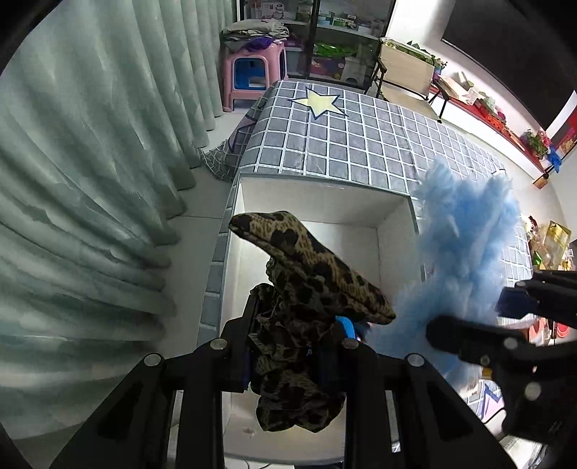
From where this photo was taken, how far away is the surface at column 262, row 82? Answer: I'd estimate 1048 mm.
From where this photo was taken, how far away is the surface at column 109, row 354? Answer: I'd estimate 418 mm.
From where this photo was taken, how far away is the surface at column 298, row 102? Answer: I'd estimate 407 mm.
From where this photo was taken, how far away is the surface at column 370, row 71? Answer: I'd estimate 1125 mm.
From where this photo was taken, how far away is the surface at column 300, row 103? Answer: I'd estimate 406 mm.
From where this photo was taken, how far away is the surface at column 177, row 161? Answer: I'd estimate 762 mm.
